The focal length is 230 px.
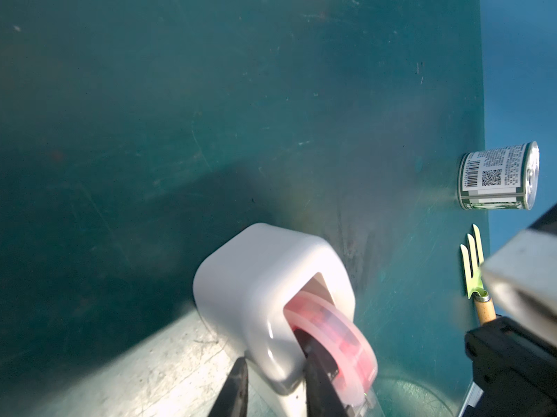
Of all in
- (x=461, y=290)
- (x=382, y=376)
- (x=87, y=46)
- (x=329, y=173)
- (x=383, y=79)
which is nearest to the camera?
(x=87, y=46)

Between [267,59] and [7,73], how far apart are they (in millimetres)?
101

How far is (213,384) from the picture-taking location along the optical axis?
118mm

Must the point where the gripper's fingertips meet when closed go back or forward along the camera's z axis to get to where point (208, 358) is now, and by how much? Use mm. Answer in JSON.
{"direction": "forward", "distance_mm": 22}

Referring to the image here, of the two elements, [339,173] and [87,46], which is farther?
[339,173]

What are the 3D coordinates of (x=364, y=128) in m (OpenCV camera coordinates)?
(0.065, -0.056, 0.179)

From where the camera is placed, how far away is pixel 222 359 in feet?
0.39

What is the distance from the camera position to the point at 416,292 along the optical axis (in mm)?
244

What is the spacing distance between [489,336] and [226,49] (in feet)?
0.65

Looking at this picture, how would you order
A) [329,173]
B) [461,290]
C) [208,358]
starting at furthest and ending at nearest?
[461,290]
[329,173]
[208,358]

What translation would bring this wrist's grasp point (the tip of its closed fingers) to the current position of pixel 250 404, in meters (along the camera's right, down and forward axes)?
(-0.016, 0.052, 0.035)

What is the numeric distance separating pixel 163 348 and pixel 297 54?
0.16m

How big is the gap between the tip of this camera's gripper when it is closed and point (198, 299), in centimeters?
4.1

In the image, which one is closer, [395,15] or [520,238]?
[520,238]

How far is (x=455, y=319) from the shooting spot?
0.32m

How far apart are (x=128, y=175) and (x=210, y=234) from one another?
0.04 meters

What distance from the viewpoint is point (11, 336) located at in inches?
2.99

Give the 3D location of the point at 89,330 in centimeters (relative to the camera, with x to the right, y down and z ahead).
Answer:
(-7.2, 4.4, 8.8)

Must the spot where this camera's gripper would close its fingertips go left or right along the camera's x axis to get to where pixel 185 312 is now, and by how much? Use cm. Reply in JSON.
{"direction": "left", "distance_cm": 4.3}

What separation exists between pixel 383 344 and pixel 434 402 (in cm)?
17.4

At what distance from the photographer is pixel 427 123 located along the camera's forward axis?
0.24 meters

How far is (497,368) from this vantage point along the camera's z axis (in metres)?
0.12

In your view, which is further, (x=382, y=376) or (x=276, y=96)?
(x=382, y=376)

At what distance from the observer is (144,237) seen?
0.318 feet

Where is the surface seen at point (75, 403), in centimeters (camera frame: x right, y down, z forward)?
(-7.7, 6.9, 8.6)

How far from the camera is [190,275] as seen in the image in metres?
0.11
